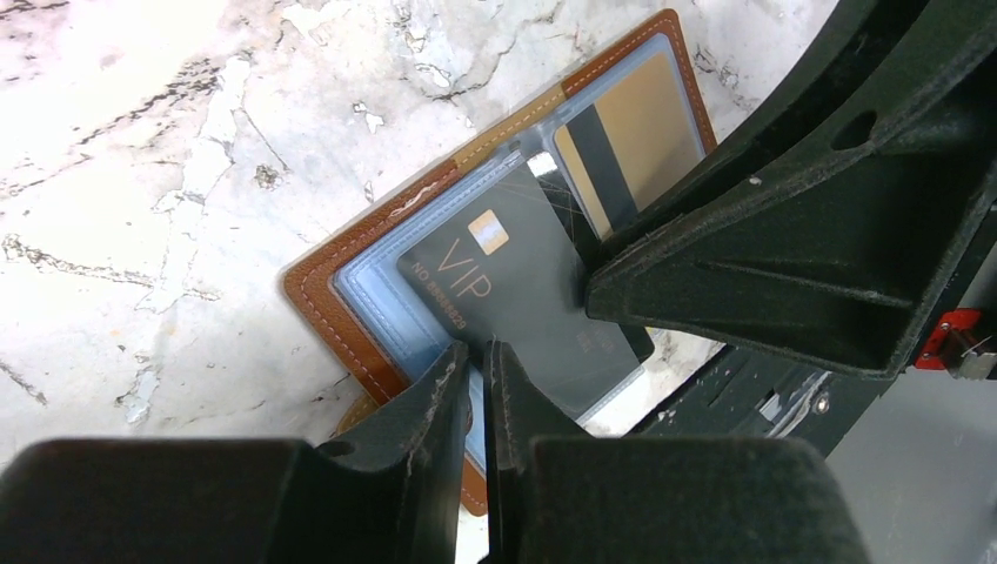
**If a line-scan sensor read this frame column by column starting from the left edge, which would it capture first, the gold credit card located at (628,141) or the leather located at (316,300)?**
The leather.

**Which way would you flick the gold credit card located at (628,141), left or right from the camera's view, to widen its gap to the leather?**
Right.

**A curtain is raised over the photo from its bottom edge. Which of the leather or the gold credit card located at (628,141) gets covered first?**
The leather.

